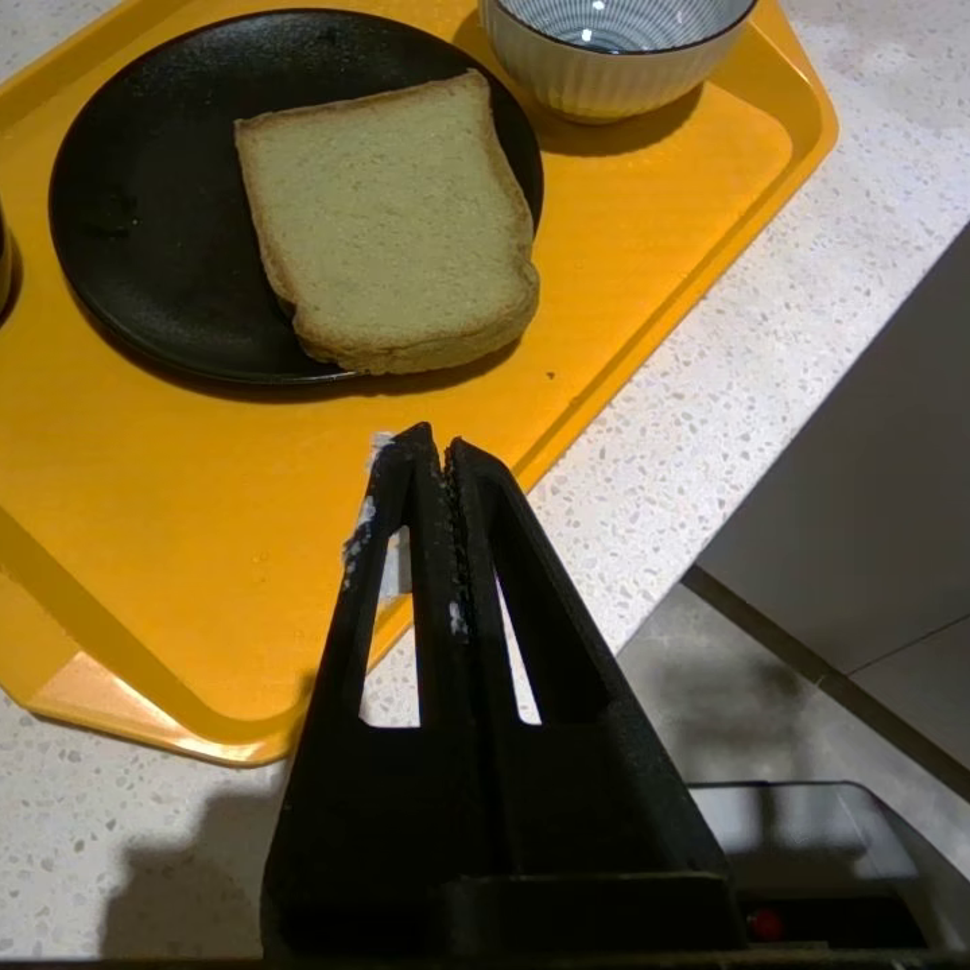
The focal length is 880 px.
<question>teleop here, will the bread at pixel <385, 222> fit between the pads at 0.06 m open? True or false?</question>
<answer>false</answer>
